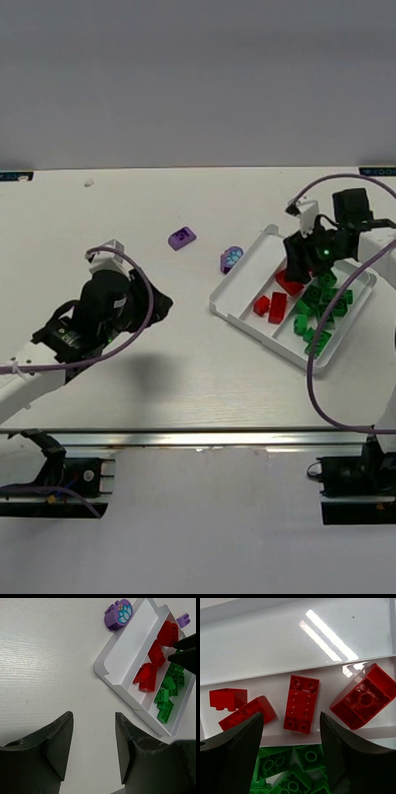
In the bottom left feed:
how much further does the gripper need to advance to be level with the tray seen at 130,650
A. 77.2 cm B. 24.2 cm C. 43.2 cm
B. 24.2 cm

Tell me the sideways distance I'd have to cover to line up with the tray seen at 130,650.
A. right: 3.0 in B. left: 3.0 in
A. right: 3.0 in

